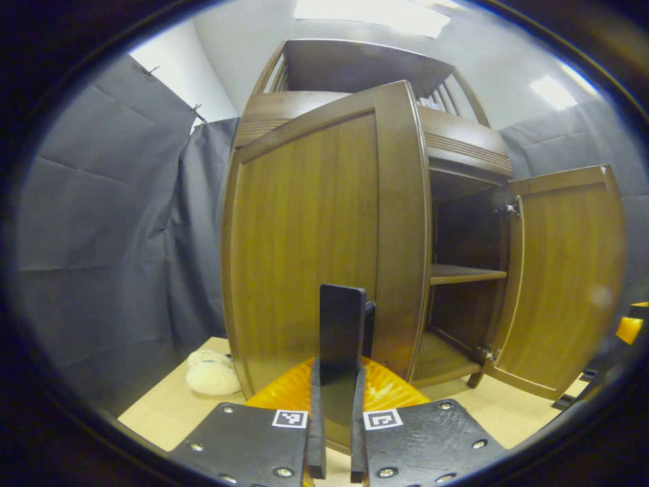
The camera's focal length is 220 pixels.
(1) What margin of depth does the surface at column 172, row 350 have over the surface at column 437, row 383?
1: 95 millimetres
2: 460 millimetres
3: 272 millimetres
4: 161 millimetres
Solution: 2
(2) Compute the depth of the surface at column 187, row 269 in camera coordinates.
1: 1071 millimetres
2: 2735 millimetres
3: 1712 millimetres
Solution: 1
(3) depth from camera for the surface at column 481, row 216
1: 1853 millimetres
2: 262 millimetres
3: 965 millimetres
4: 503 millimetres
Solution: 4
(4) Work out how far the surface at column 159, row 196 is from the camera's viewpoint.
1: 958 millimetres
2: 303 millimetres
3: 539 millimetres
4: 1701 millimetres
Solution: 1
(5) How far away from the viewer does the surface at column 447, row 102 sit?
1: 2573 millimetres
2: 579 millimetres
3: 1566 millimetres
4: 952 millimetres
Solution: 2
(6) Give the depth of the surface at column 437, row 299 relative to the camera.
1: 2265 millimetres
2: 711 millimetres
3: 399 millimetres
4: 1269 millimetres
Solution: 2
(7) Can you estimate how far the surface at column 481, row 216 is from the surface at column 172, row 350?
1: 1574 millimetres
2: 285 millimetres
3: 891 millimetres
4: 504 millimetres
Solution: 1
